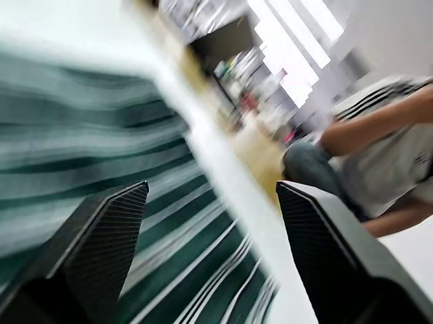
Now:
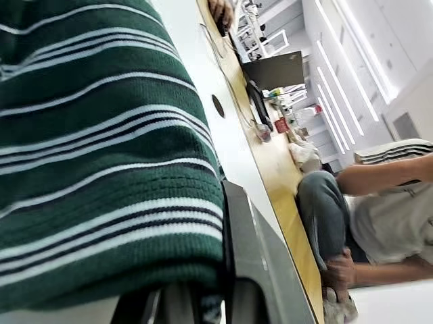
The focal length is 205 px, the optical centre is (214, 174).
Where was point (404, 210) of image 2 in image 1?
[391, 156]
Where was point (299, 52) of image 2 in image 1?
[244, 17]
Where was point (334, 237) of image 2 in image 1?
hidden
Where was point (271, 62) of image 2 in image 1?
[217, 33]
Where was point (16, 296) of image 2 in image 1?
out of view
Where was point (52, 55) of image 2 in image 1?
out of view
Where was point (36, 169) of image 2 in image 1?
out of view
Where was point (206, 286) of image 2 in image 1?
moved
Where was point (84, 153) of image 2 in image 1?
out of view
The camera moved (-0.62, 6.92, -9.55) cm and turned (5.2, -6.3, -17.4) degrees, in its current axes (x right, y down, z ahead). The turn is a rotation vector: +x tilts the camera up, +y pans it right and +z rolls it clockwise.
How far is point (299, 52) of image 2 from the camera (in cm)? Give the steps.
Match in image 1: (244, 17)
Lens distortion: small
With the camera's turn undone = (244, 17) rotated by (-5.2, 6.3, 17.4) degrees = (307, 58)
Parallax in x = 307 - 299 = 8 px, too small to triangulate
Depth by eye ≈ 77.0 cm
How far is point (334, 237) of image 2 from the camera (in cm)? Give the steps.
Match in image 1: hidden, so can't triangulate
Depth by eye ≈ 74.7 cm
